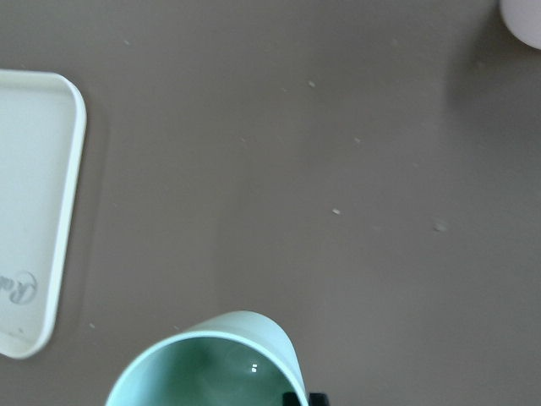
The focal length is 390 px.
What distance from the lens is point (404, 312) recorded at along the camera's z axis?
0.737ft

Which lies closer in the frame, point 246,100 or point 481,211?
point 481,211

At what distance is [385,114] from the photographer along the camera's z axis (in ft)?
0.77

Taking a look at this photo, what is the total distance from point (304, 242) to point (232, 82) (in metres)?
0.12

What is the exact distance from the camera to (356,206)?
0.776 feet

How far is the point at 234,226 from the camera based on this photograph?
26.1 cm

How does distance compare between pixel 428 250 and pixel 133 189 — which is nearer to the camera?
pixel 428 250

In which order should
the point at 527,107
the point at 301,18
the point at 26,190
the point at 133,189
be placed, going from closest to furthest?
the point at 527,107
the point at 301,18
the point at 133,189
the point at 26,190

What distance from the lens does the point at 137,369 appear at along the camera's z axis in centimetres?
17.6

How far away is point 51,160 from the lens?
1.030ft

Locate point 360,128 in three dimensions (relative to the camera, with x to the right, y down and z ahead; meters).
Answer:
(0.054, -0.044, 0.239)

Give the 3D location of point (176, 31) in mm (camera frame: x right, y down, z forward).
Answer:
(-70, -124, 285)

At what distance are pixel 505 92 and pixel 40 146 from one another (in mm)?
334

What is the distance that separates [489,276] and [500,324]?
0.085 ft

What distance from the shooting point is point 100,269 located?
0.29 metres

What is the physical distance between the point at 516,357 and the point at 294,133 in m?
0.18

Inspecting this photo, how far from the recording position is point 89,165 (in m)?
0.30

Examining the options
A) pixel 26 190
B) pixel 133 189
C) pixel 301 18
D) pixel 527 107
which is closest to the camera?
pixel 527 107

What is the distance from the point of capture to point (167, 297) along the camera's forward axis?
0.27 metres

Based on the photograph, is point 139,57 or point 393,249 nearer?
point 393,249

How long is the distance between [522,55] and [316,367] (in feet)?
0.70

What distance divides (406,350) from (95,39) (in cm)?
31.5

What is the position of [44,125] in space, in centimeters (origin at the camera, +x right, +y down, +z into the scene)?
(-18.5, -6.2, 31.8)
